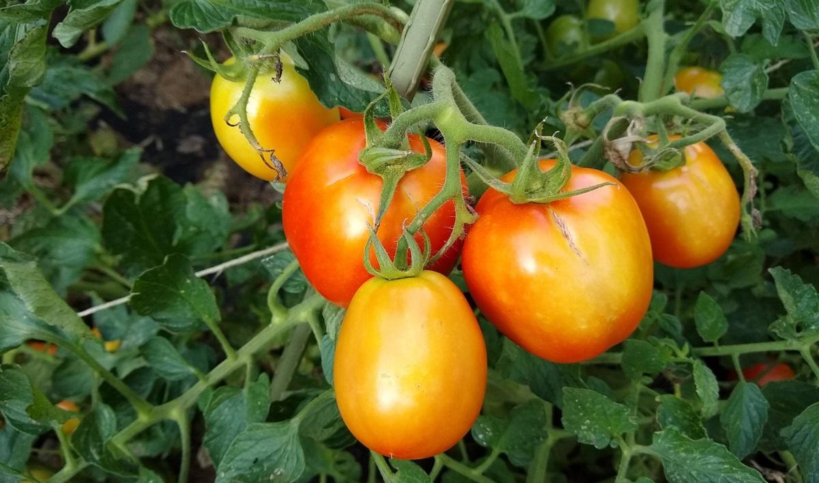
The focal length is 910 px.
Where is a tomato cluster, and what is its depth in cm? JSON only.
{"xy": [503, 263], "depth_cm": 30.7}
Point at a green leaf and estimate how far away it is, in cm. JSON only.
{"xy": [233, 414], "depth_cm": 37.3}
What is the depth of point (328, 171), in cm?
31.6
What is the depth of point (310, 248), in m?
0.322
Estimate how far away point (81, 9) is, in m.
0.287
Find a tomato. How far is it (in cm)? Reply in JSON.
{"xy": [561, 267], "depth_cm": 30.1}
